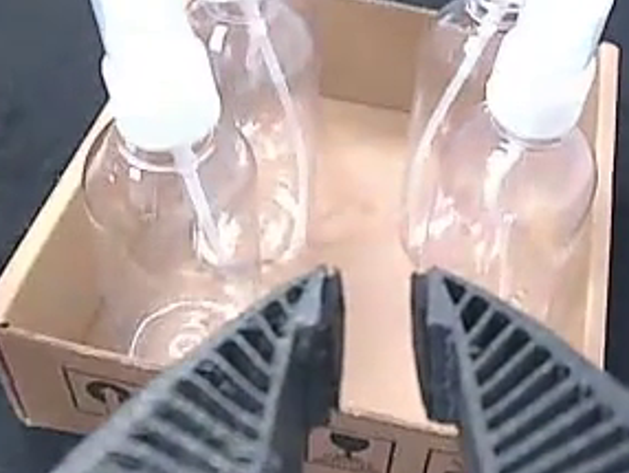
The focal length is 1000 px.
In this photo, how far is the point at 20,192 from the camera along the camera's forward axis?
35.3 cm

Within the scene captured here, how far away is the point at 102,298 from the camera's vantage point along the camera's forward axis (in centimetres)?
32.0

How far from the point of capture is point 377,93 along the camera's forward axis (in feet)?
1.246

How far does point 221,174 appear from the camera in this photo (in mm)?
265

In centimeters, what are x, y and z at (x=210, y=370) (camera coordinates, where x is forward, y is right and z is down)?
(11.1, -1.1, 1.4)

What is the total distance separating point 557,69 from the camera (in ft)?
0.757

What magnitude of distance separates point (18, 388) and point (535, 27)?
0.558ft

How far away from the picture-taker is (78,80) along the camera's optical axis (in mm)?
388

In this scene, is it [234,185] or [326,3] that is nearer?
[234,185]

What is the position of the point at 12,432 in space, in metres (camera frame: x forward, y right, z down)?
(0.301, -0.083, 0.053)

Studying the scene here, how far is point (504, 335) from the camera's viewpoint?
4.48 inches

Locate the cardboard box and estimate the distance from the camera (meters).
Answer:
[49, 355], 0.277 meters

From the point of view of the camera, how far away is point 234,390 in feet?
0.355

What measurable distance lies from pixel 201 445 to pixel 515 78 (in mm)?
160

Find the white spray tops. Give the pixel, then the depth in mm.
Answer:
(181, 80), 238 mm

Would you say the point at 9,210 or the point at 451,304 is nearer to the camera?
the point at 451,304

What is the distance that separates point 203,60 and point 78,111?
0.483 feet

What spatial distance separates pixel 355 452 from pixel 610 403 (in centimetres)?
18.1

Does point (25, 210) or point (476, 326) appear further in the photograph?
point (25, 210)
